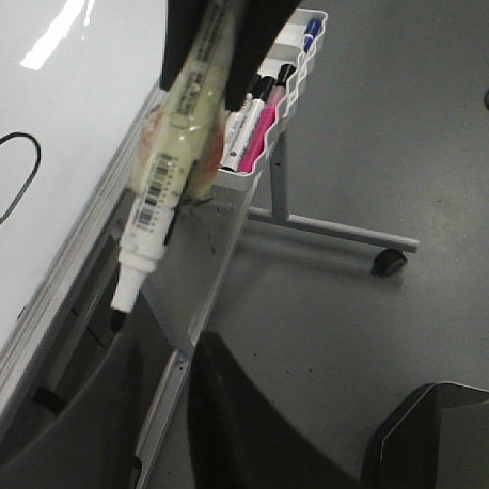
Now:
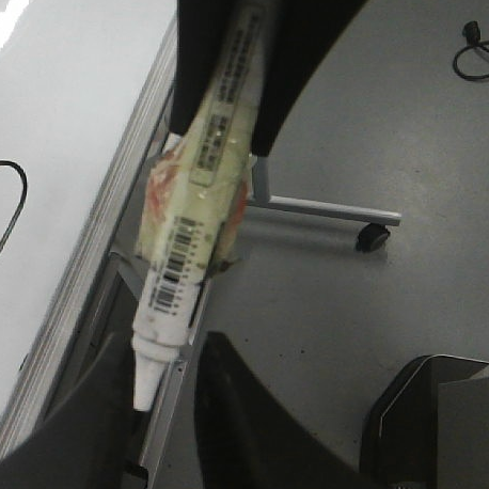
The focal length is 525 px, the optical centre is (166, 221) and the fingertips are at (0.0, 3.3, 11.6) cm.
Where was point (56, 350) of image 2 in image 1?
[51, 306]
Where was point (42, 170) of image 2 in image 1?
[55, 145]
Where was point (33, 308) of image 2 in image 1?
[36, 265]
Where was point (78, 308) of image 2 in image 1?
[75, 270]
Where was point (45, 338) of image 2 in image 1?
[43, 293]
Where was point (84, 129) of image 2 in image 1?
[98, 115]
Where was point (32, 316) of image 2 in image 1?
[34, 272]
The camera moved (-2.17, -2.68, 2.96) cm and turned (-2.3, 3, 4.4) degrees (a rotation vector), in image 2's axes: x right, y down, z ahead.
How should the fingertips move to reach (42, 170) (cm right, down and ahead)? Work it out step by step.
Match in image 1: (55, 145)
Lens distortion: small
Corrected for the turn = (55, 145) rotated by (2.3, -3, -4.4) degrees = (19, 132)
Parallax in y = 132 - 170 = -38 px
Pixels from centre = 132 - 221 = -89 px
Depth = (focal length * move down - pixels from centre * move ahead) / parallax = (525 * (-2.68) - (-89) * 2.96) / (-38) = (-1407 - (-263.44)) / (-38) = -1143.56 / (-38) = 30.1 cm
Right of the camera = (x - centre x) * depth / focal length = (42 - 166) * 30.1 / 525 = -7.1 cm
Down from the camera = (y - centre y) * depth / focal length = (170 - 221) * 30.1 / 525 = -2.9 cm
Offset = (right, down, depth) - fingertips = (-7.1, -2.9, 30.1) - (0.0, 3.3, 11.6) = (-7.1, -6.2, 18.5) cm
Between the fingers? no
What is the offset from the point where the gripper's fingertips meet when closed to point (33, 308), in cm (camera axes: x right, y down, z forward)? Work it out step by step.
Match in image 1: (36, 265)
Lens distortion: small
Corrected for the turn = (36, 265) rotated by (2.3, -3, -4.4) degrees = (10, 255)
Parallax in y = 255 - 308 = -53 px
Pixels from centre = 255 - 221 = 34 px
Depth = (focal length * move down - pixels from centre * move ahead) / parallax = (525 * (-2.68) - 34 * 2.96) / (-53) = (-1407 - 100.64) / (-53) = -1507.64 / (-53) = 28.4 cm
Right of the camera = (x - centre x) * depth / focal length = (33 - 166) * 28.4 / 525 = -7.2 cm
Down from the camera = (y - centre y) * depth / focal length = (308 - 221) * 28.4 / 525 = 4.7 cm
Offset = (right, down, depth) - fingertips = (-7.2, 4.7, 28.4) - (0.0, 3.3, 11.6) = (-7.2, 1.4, 16.8) cm
Between the fingers? no
